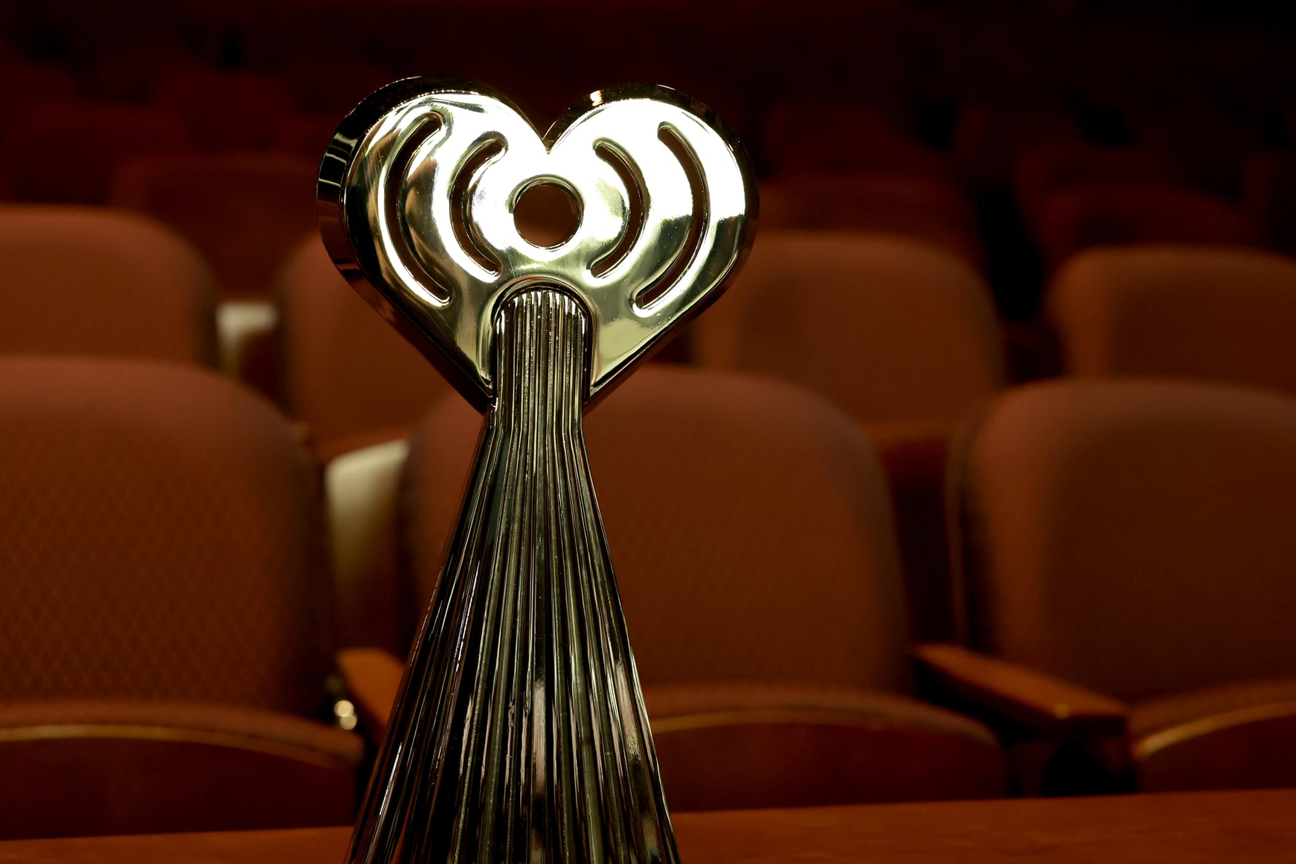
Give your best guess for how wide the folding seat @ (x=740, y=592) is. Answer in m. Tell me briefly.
0.55 meters wide.
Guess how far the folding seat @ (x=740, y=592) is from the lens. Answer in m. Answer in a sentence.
It's 1.80 meters away.
